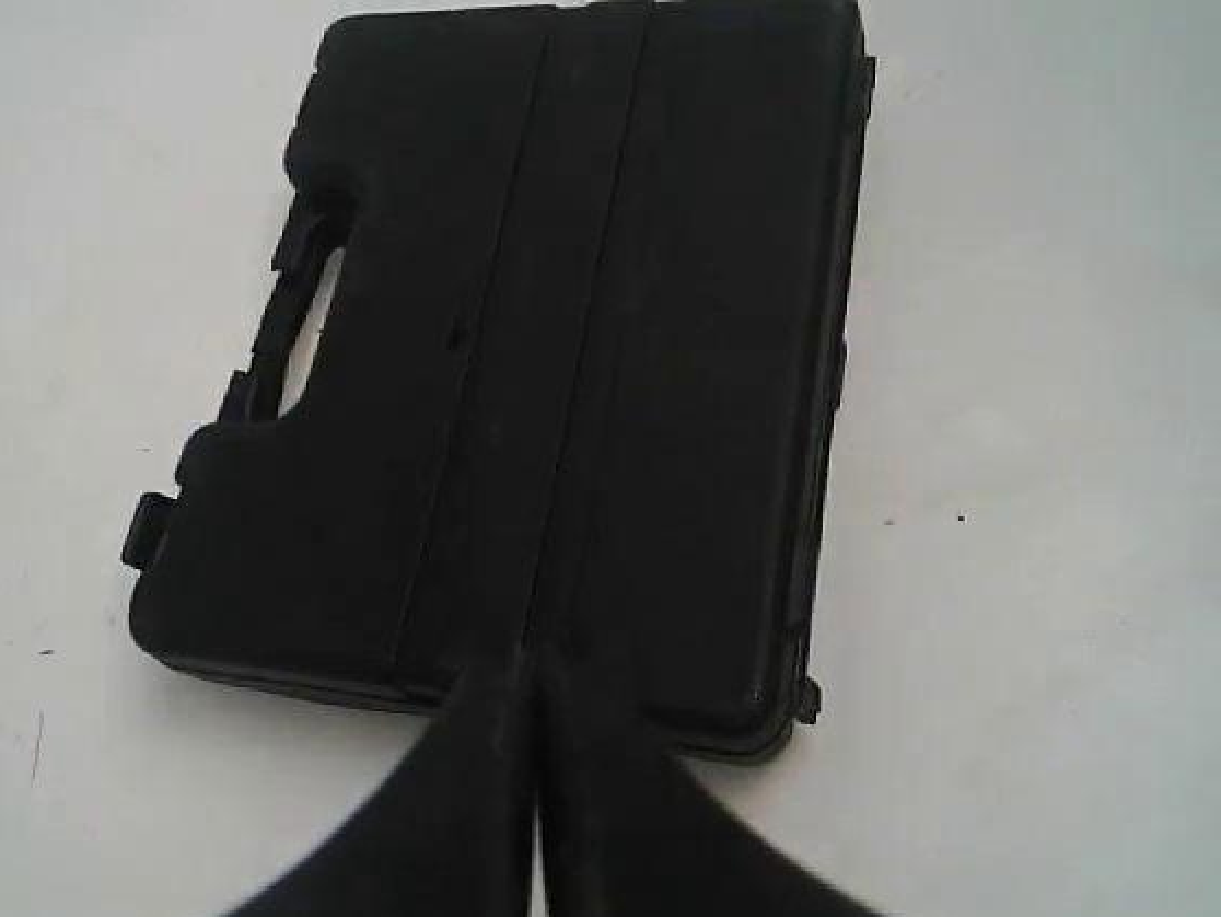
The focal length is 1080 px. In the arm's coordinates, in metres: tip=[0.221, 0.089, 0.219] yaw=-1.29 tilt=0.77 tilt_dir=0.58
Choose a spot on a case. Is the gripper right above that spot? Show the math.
Case: at (543, 353)
Where the gripper would land: (716, 859)
Error right in the picture ≈ -0.042 m
Error up in the picture ≈ 0.155 m
Picture right, in the arm's axes = (cos(yaw), sin(yaw)) = (cos(-1.29), sin(-1.29)) = (0.277, -0.961)
Picture up, in the arm's axes = (-sin(yaw), cos(yaw)) = (0.961, 0.277)
Move = error right · picture right + error up · picture up = -0.042 · (0.277, -0.961) + 0.155 · (0.961, 0.277) = (0.137, 0.083) m
Goal = tip + move = (0.221, 0.089) + (0.137, 0.083) = (0.358, 0.172) m
Distance to move = √(0.137² + 0.083²) = 0.160 m
Lined up (within 0.02 m)? 0.160 ≥ 0.02, so no
